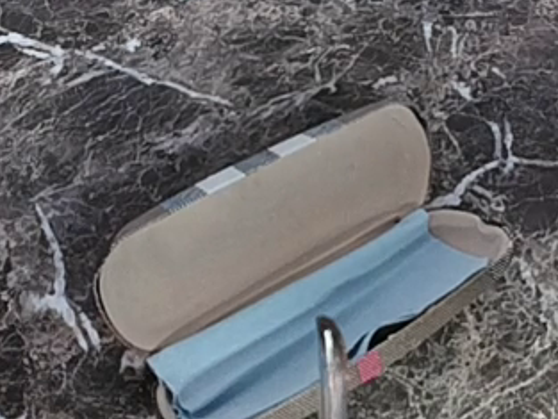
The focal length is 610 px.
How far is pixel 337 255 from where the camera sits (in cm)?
26.3

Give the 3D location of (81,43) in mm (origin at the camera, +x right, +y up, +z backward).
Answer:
(-105, 84, -302)

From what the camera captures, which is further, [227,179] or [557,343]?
[557,343]

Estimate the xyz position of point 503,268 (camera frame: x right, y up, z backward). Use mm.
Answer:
(89, -25, -232)

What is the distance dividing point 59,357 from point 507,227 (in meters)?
0.221

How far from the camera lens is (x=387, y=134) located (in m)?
0.259

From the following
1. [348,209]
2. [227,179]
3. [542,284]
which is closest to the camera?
[227,179]

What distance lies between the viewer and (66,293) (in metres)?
0.252

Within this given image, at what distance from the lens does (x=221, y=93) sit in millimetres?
304

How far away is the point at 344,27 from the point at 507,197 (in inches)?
5.14

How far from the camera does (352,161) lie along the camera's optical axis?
255 mm

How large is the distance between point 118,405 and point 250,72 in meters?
0.176

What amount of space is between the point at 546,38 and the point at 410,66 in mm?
108

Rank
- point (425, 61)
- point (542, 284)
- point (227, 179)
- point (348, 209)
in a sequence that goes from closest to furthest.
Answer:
point (227, 179) → point (348, 209) → point (542, 284) → point (425, 61)

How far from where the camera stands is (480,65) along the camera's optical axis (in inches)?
13.35

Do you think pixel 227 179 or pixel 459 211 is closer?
pixel 227 179

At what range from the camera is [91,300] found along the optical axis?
25.3 centimetres

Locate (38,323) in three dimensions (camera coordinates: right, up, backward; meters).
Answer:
(-0.102, -0.050, -0.245)

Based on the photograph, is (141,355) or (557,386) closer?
(141,355)

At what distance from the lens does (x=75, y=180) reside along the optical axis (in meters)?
0.273

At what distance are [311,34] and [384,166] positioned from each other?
0.104 metres

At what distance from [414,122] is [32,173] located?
0.579ft

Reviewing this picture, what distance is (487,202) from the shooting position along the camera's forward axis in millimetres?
302
